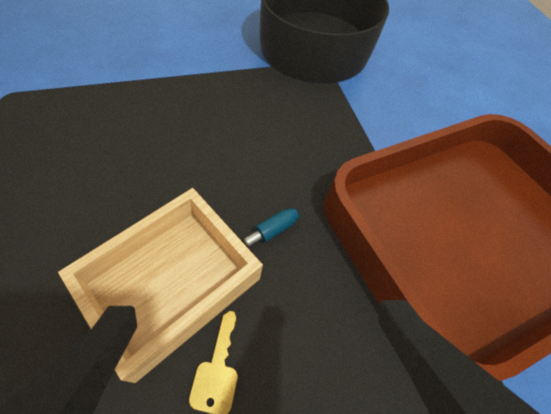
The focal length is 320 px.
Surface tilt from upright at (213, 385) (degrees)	90
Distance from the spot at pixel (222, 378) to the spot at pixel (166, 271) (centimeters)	6.5
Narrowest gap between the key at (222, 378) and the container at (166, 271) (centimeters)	0.3
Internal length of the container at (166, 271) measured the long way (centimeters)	7.2
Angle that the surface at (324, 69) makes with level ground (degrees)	86
